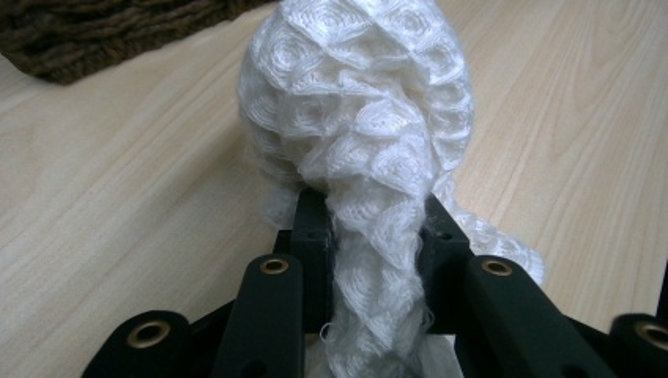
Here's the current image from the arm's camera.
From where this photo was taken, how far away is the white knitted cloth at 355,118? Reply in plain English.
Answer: The camera depth at the white knitted cloth at 355,118 is 2.9 inches.
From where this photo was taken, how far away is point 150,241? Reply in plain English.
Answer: The camera depth at point 150,241 is 4.9 inches.
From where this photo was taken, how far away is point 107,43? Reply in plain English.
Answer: The camera depth at point 107,43 is 5.4 inches.
